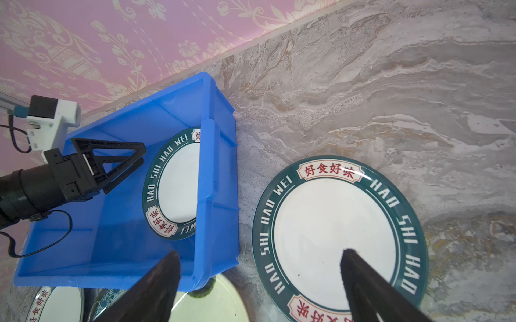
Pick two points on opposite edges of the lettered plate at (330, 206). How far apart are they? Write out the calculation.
Real span ≈ 18.0 cm
Edge pixels: (254, 256), (417, 219)
Apparent span = sqrt((417 - 254)^2 + (256 - 219)^2) = 167 px
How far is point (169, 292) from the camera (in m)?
0.082
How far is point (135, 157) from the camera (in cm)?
27.0
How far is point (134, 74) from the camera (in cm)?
48.3
